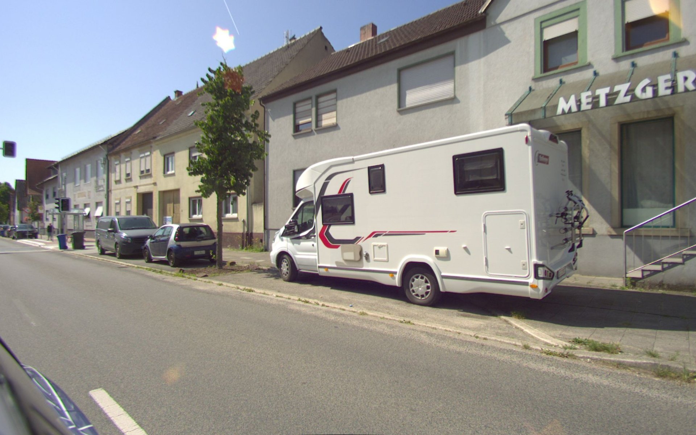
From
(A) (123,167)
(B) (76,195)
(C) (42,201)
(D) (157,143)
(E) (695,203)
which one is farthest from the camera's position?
(C) (42,201)

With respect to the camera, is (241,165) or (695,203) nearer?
(695,203)

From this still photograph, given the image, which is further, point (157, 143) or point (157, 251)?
point (157, 143)

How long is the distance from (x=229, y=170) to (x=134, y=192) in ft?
68.9

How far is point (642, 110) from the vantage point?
7.98m

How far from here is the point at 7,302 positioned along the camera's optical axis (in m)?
7.08

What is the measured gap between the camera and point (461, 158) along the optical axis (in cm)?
580

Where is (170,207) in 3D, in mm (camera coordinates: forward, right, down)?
(24483, -11656, -604)

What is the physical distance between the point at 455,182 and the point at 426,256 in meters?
1.31

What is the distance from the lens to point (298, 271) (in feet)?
28.7

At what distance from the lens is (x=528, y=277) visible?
5094 mm

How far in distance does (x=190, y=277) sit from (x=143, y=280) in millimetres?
1237

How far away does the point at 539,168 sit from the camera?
500 centimetres

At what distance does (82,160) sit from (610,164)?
4387 cm

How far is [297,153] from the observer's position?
15671 millimetres

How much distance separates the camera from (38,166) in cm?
6094

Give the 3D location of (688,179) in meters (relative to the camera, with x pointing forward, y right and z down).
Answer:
(7.44, 7.13, -0.73)

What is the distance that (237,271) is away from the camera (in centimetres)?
1158

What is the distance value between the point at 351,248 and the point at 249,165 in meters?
5.42

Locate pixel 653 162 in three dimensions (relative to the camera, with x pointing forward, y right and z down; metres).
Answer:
(8.09, 6.94, -1.17)

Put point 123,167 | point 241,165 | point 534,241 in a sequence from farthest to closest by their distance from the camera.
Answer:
point 123,167 > point 241,165 > point 534,241

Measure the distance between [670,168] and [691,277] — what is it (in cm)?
270

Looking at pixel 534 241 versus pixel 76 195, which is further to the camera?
pixel 76 195
